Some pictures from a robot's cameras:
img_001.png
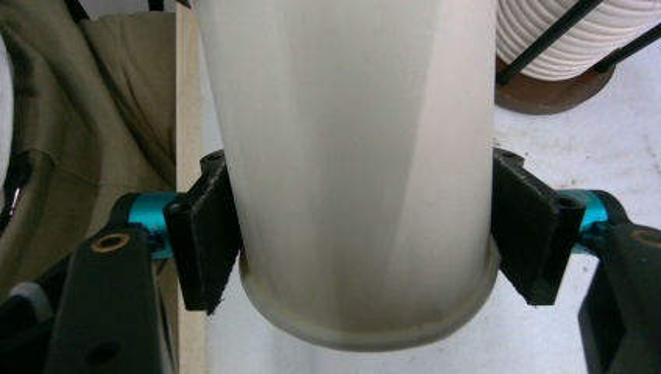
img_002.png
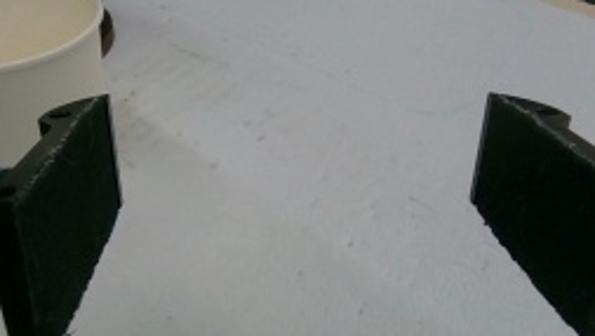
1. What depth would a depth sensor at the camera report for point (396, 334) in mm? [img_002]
200
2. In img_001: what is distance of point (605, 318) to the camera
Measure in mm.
64
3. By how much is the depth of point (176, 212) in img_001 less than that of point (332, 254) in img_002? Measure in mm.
152
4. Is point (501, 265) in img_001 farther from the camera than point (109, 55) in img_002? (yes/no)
No
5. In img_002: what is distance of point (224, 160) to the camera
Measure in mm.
263
